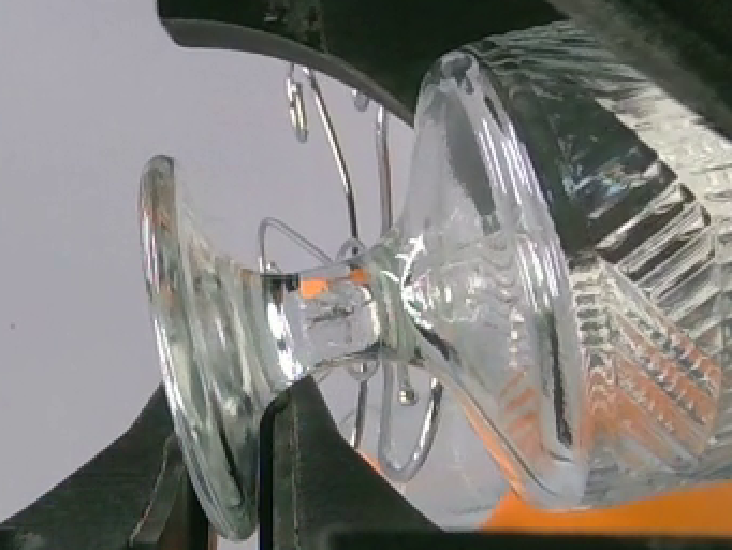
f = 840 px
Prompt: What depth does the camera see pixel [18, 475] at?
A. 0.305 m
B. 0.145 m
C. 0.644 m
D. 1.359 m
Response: C.

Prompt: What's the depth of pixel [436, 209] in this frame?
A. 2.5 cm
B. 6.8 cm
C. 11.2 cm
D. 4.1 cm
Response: C.

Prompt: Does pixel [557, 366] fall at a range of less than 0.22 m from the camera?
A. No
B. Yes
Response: B.

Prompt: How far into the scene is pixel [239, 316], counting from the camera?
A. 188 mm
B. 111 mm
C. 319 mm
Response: B.

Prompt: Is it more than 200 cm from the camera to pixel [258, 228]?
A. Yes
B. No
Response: B.

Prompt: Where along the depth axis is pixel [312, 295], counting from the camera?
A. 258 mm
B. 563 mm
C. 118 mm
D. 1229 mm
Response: C.

